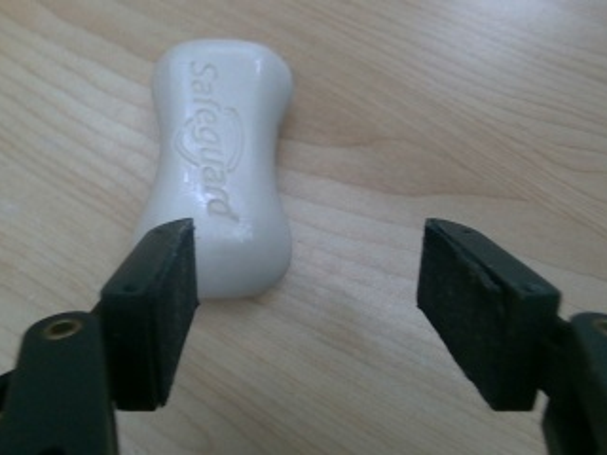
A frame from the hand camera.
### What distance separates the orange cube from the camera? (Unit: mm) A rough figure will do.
Not in frame

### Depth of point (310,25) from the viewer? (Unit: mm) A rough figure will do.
179

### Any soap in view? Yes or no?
Yes

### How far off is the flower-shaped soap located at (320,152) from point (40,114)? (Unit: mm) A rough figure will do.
Not in view

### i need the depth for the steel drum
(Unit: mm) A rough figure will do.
Steel drum not visible

